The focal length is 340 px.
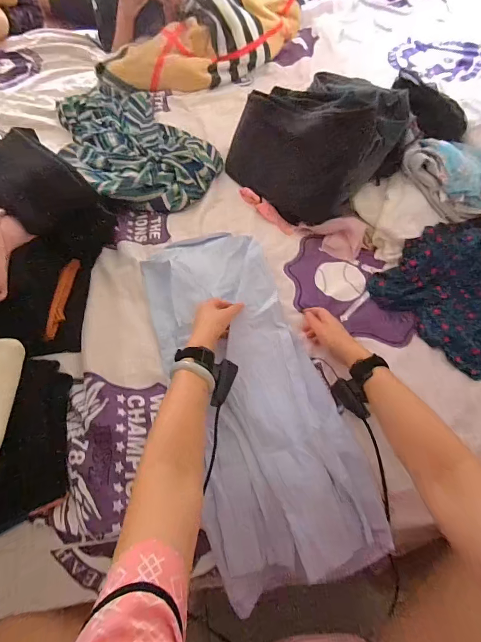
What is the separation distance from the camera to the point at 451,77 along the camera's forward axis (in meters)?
1.056

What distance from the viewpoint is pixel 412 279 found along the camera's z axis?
0.679 meters

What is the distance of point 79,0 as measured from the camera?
146.6cm

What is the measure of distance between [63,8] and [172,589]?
2.041 meters

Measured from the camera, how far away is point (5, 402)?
0.473 m

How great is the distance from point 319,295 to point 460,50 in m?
1.048

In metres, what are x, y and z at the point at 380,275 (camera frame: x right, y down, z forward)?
(0.287, -0.094, 0.705)

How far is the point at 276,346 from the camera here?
1.996 ft

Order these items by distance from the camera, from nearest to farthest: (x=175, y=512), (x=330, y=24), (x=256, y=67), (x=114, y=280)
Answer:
(x=175, y=512), (x=114, y=280), (x=256, y=67), (x=330, y=24)

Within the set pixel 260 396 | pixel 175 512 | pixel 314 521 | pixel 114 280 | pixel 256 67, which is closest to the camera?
pixel 175 512

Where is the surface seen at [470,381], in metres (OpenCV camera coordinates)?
(0.387, 0.102, 0.579)

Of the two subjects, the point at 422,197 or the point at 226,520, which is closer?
the point at 226,520

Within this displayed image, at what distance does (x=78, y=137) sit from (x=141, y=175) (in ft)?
0.957

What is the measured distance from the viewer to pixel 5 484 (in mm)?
499

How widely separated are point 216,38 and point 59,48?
59.5 cm

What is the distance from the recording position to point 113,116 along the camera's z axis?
0.988 meters

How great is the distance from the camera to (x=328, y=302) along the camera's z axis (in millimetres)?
684

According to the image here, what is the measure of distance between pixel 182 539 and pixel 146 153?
89.2 centimetres

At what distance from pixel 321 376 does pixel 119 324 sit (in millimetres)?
391

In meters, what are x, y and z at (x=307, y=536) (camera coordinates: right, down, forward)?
(0.092, 0.293, 0.470)

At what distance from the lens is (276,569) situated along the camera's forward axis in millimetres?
469

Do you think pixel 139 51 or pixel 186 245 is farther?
pixel 139 51
